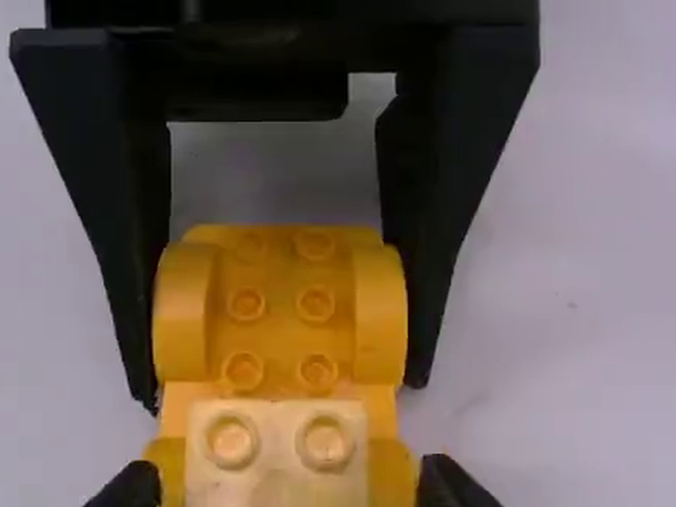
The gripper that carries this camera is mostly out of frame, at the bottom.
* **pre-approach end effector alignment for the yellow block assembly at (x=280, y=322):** Left by 3 millimeters, up by 4 millimeters
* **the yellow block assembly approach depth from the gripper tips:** 46 millimeters
